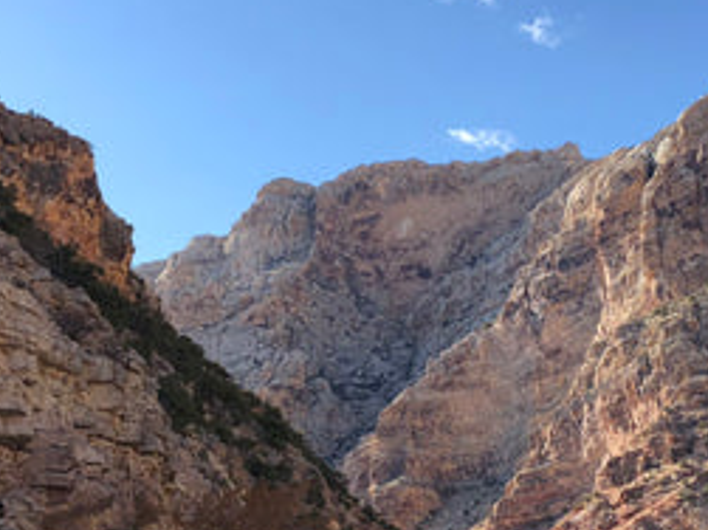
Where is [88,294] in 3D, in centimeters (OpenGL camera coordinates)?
(-1208, -141, -4931)

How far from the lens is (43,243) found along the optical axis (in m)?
50.8

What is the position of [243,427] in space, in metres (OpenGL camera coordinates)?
(-5.78, -8.59, -56.21)

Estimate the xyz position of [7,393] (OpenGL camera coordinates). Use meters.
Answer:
(-11.48, -4.29, -35.72)

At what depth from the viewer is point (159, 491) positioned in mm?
41452

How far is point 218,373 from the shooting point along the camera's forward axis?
61.4 metres

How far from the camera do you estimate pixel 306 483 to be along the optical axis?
53.2 meters

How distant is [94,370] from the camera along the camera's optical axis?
40.6 metres

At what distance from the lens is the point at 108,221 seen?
202 ft

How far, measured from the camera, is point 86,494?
3693cm

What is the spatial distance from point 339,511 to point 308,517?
352 inches

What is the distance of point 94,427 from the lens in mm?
39309

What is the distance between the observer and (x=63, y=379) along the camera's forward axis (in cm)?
3892

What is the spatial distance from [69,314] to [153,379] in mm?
5483
